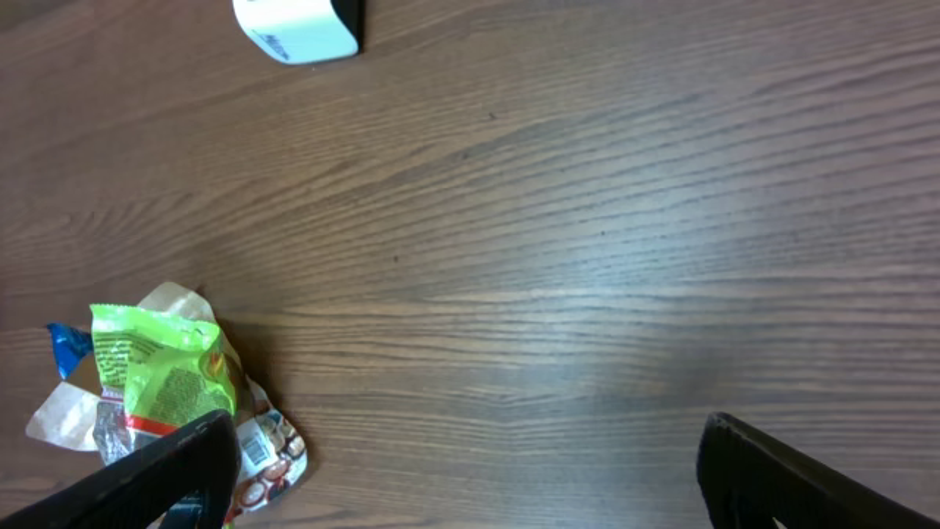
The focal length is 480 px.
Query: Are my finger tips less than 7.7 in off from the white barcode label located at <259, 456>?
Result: no
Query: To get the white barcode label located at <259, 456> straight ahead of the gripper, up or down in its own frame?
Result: down
